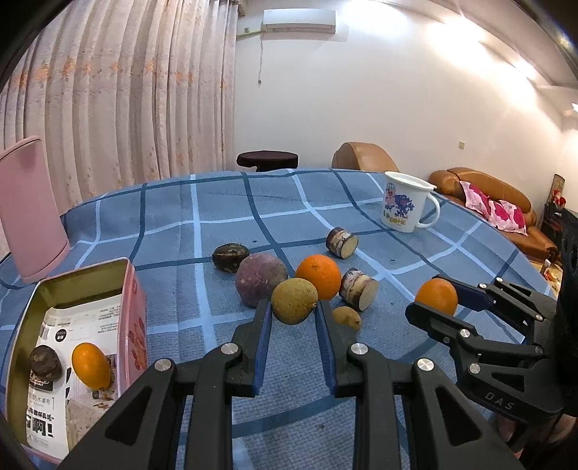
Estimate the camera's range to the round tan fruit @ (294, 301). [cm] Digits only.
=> 11.5
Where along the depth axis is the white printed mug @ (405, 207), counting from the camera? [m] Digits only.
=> 0.352
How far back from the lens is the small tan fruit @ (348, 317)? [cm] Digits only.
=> 17.7
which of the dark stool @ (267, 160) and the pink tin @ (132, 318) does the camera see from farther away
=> dark stool
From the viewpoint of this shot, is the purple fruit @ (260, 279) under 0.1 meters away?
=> no
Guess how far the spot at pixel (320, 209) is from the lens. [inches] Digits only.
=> 16.7
